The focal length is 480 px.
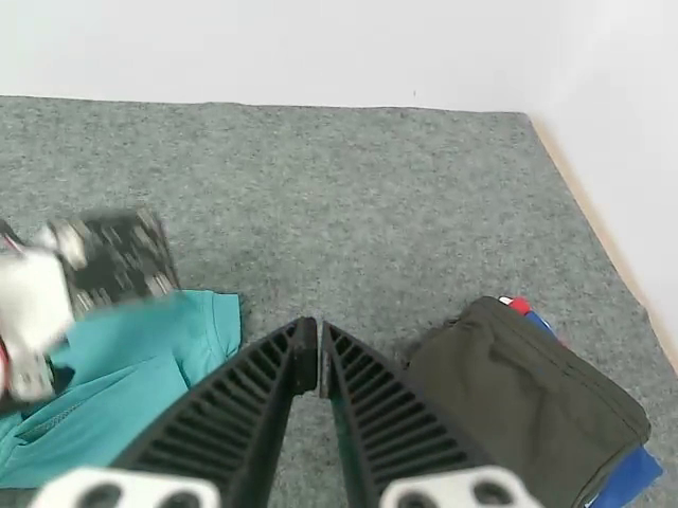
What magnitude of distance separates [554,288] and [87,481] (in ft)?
1.611

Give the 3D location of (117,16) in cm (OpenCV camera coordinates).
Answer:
(-20.6, -21.1, 42.4)

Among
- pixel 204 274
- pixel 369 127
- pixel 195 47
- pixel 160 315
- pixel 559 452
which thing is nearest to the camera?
pixel 559 452

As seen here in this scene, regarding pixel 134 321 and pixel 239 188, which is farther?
pixel 239 188

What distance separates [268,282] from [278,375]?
0.318 metres

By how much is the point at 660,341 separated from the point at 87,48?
24.67 inches

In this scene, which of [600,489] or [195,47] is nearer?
[600,489]

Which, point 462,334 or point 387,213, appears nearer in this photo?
point 462,334

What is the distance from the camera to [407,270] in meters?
0.464

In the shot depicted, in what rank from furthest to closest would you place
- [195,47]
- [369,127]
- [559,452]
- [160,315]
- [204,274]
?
[369,127] > [195,47] > [204,274] > [160,315] > [559,452]

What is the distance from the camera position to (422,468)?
0.082m

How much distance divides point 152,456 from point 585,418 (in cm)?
33.6

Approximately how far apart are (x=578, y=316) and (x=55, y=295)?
0.457 meters

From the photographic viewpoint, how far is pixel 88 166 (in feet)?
1.460

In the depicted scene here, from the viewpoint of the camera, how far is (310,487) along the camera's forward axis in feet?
1.122

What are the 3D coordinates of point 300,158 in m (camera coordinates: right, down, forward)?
(-0.053, -0.103, 0.511)

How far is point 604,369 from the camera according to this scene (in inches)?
17.86

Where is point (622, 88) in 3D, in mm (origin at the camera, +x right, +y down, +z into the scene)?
(297, -181, 522)

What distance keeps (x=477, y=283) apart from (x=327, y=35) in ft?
0.952

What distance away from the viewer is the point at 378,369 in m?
0.111

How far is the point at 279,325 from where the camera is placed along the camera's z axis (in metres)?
0.402

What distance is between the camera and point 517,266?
19.63 inches

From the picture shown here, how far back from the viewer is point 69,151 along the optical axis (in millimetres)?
449
